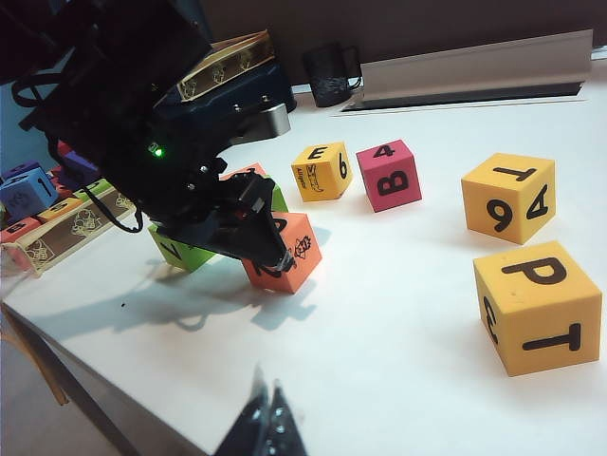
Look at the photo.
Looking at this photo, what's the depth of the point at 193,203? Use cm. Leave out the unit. 30.6
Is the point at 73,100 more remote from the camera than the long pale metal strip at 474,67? no
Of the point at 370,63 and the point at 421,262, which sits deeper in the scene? point at 370,63
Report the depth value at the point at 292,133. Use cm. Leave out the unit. 76.2
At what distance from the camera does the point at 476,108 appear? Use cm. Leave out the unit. 60.6
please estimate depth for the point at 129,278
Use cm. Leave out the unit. 48.7
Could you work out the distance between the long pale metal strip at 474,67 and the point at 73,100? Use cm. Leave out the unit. 61.0
